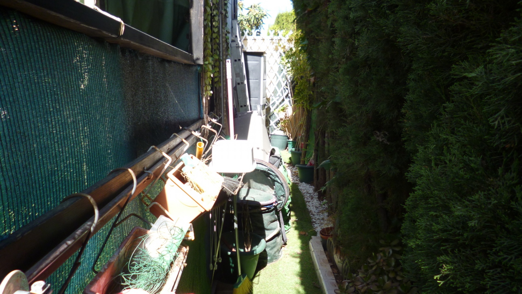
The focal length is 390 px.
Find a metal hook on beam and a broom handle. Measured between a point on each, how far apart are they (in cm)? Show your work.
Metal hook on beam: at (119, 213), depth ≈ 100.4 cm
Broom handle: at (236, 229), depth ≈ 240.6 cm
Difference across the image ≈ 39.4 cm
Depth difference = 240.6 − 100.4 = 140.2 cm
Total distance = √(difference across the image² + depth difference²) = √(39.4² + 140.2²) = 145.6 cm
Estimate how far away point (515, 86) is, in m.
1.005
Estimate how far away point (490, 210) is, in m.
1.046
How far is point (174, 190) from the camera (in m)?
1.208
